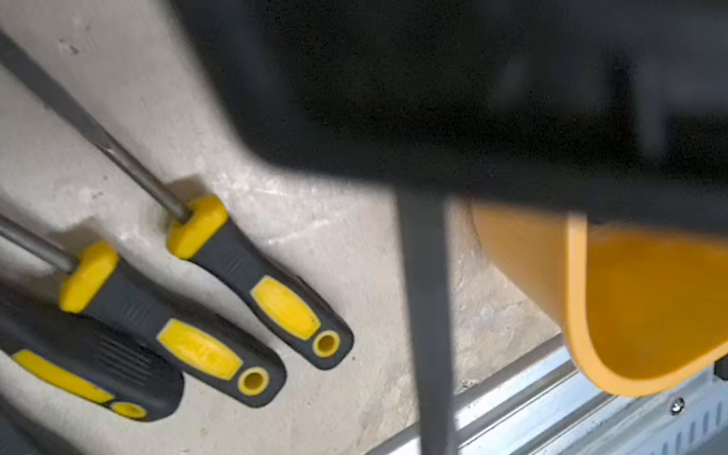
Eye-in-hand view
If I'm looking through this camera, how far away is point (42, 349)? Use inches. It's roughly 5.8 inches from the lens.
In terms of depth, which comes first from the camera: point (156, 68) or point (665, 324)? Point (156, 68).
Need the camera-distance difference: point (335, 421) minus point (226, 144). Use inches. Roughly 1.6 inches farther from the camera.
